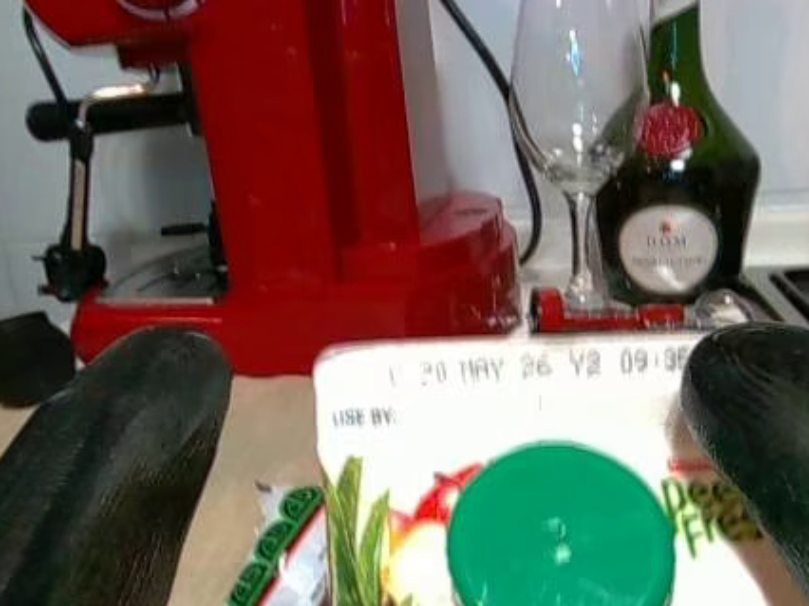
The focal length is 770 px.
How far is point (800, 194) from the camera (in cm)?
51.3
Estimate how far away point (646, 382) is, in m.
0.11
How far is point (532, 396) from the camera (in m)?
0.12
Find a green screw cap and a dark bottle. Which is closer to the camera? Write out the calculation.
Green screw cap: pixel (559, 540), depth ≈ 9.2 cm
Dark bottle: pixel (677, 204), depth ≈ 42.7 cm
Compare the depths: 9.2 < 42.7
Closer to the camera: green screw cap
